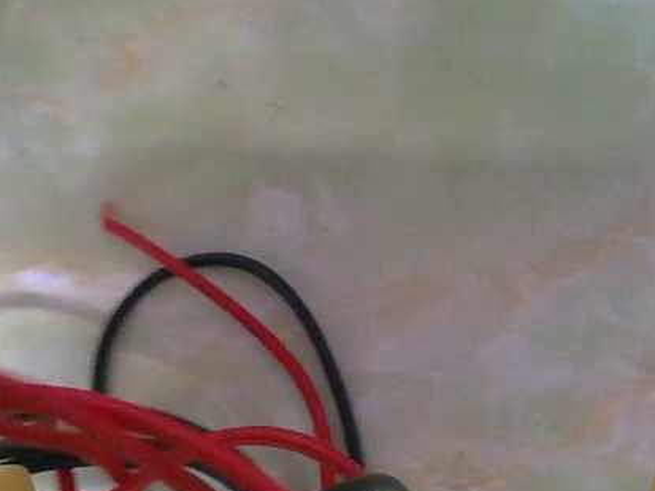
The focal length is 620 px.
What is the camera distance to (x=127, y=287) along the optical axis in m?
0.146

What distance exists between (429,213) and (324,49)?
0.047 meters

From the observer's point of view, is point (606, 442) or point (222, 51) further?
point (222, 51)

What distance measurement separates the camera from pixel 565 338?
0.433ft

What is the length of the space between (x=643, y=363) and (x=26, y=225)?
0.479 feet

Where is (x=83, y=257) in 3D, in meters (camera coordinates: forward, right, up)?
(0.149, -0.059, -0.003)

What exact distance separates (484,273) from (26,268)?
0.109 meters

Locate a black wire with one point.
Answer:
(298, 306)

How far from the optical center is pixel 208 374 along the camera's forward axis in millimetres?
141

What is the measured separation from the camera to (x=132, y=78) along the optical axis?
154mm

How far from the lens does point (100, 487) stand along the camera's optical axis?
14.0 centimetres

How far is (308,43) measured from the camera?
14.9cm

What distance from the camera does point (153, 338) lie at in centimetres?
14.4

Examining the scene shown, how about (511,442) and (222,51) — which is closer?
(511,442)

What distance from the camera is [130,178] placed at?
0.493 feet

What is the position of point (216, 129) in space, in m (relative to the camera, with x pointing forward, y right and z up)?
(0.149, -0.027, 0.028)

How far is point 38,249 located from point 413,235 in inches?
3.57
